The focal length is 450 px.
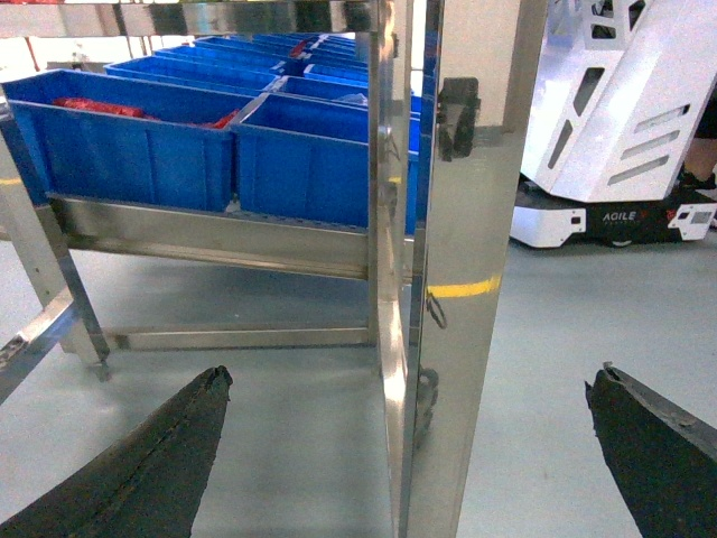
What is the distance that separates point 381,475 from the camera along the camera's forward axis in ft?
2.36

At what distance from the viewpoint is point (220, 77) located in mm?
1439

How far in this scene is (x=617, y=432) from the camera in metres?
0.09

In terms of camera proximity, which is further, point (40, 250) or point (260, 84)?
point (260, 84)

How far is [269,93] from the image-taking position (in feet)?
3.55

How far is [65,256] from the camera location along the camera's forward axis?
78.0 cm

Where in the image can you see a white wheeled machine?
(616,124)

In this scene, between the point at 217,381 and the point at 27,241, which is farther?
the point at 27,241

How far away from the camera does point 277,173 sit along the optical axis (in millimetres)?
862

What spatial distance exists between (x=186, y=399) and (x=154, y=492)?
17mm

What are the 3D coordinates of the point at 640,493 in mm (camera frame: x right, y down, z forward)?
(52, 40, 85)

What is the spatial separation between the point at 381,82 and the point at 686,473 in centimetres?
67.3

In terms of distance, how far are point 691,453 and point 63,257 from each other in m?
0.91

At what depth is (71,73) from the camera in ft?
3.39

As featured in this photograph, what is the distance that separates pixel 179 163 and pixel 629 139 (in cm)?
111.6

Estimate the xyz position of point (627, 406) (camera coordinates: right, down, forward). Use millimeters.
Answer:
(50, 24, 86)

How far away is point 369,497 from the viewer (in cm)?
68.8

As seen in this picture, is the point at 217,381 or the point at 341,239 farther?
the point at 341,239
